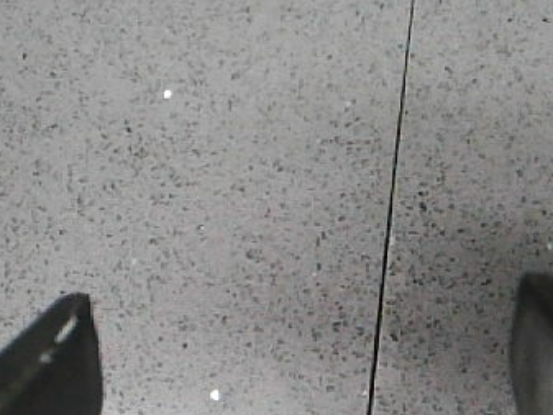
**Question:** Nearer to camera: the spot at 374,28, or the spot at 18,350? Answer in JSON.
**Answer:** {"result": "spot at 18,350"}

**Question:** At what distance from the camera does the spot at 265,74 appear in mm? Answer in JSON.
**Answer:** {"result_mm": 360}

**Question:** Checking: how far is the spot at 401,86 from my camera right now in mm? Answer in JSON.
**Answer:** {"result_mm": 355}

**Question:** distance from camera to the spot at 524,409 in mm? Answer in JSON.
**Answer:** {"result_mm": 113}

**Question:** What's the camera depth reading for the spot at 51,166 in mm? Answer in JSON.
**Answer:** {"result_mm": 359}

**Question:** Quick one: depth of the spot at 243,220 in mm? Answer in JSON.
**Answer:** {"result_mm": 349}

